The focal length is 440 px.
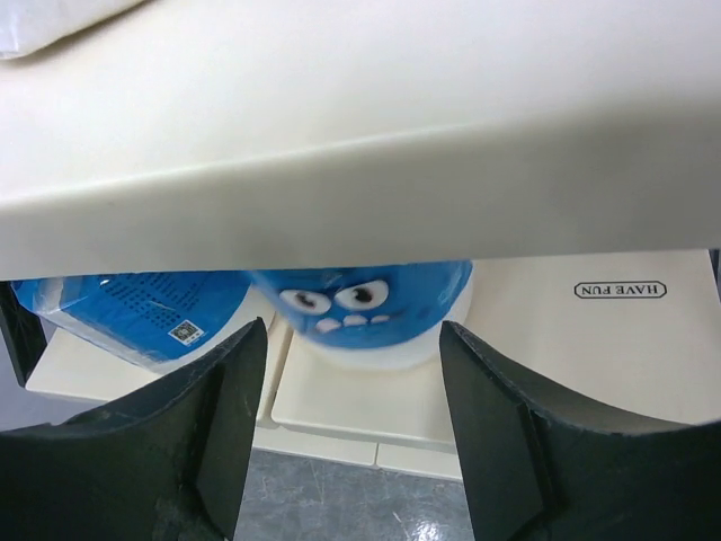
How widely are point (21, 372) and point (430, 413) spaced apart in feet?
1.122

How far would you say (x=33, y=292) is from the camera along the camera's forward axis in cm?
21.7

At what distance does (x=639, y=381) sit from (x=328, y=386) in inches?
6.22

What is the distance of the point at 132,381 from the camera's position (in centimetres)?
31.2

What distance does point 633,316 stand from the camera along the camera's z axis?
0.218m

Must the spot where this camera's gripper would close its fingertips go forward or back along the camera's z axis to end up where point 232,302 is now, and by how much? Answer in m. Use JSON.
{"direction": "forward", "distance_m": 0.107}

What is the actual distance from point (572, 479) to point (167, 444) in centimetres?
6.2

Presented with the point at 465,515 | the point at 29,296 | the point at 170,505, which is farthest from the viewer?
the point at 465,515

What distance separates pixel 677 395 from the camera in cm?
19.4

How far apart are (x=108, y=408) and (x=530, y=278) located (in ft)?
0.729

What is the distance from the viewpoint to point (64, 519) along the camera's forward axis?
2.05 inches

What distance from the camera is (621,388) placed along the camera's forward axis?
203 mm

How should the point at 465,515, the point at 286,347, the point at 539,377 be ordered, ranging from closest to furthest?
the point at 539,377 < the point at 286,347 < the point at 465,515

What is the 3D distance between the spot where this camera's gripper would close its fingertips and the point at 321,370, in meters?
0.122

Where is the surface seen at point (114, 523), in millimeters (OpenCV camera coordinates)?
(-34, 35, 61)

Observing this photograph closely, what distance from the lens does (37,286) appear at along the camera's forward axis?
216 millimetres

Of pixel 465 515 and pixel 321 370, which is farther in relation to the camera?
pixel 465 515

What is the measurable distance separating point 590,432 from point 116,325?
225 mm

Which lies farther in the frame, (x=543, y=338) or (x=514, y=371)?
(x=543, y=338)

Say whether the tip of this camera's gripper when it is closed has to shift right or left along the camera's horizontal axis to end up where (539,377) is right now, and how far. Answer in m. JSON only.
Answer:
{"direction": "right", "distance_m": 0.042}

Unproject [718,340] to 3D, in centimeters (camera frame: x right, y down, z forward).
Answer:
(16.4, 3.2, 19.9)

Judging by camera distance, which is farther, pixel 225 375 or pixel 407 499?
pixel 407 499

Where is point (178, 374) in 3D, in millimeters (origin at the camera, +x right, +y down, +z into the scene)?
(-41, 23, 99)

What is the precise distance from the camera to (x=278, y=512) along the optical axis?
0.461 m

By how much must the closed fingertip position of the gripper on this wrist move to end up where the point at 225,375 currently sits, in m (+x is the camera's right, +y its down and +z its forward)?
(-0.029, 0.004, -0.046)

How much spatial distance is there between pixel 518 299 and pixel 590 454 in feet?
0.646

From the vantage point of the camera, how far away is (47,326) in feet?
1.276
